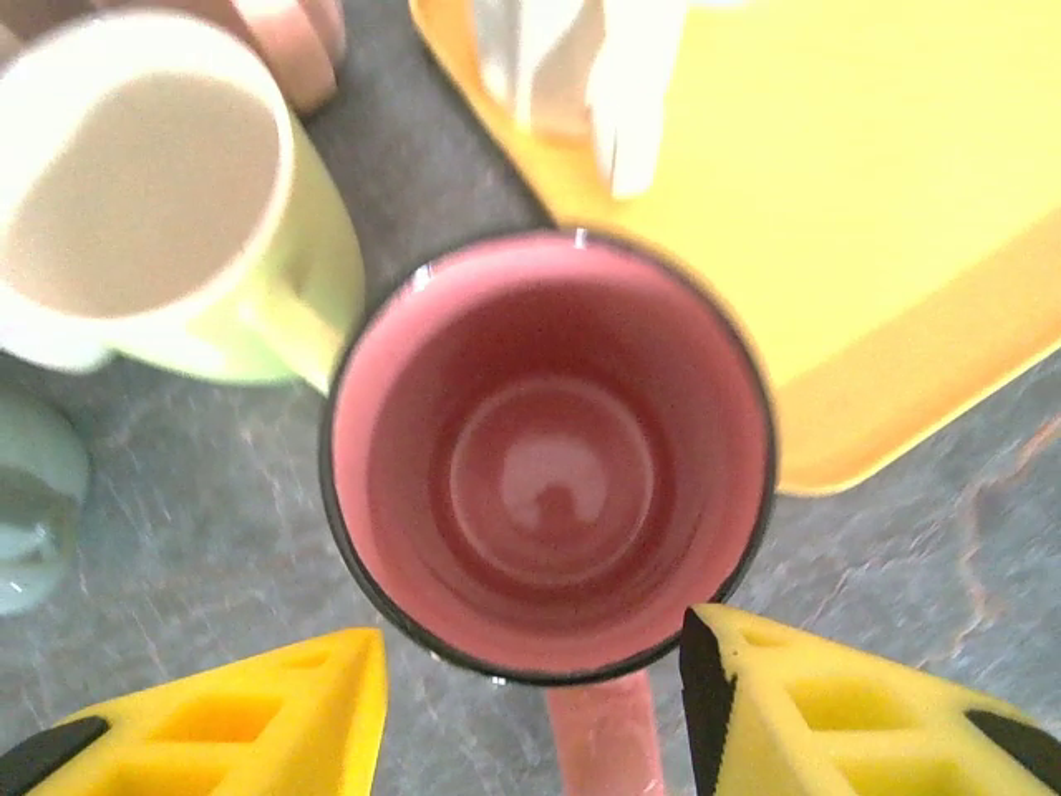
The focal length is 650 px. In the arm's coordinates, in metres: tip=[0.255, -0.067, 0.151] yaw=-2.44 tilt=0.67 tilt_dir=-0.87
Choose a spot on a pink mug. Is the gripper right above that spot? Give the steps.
Pink mug: at (551, 481)
Spot straight below the gripper: (538, 587)
Gap right in the picture: about 0.005 m
Gap up in the picture: about 0.034 m
Picture right, in the arm's axes = (cos(yaw), sin(yaw)) = (cos(-2.44), sin(-2.44)) = (-0.764, -0.645)
Picture up, in the arm's axes = (-sin(yaw), cos(yaw)) = (0.645, -0.764)
Move = gap right * picture right + gap up * picture up = 0.005 * (-0.764, -0.645) + 0.034 * (0.645, -0.764) = (0.018, -0.029) m
New position = tip + move = (0.255, -0.067) + (0.018, -0.029) = (0.273, -0.096) m
Length of the move = sqrt(0.018^2 + (-0.029)^2) = 0.034 m
Lined up (within 0.02 m)? 0.034 >= 0.02, so no
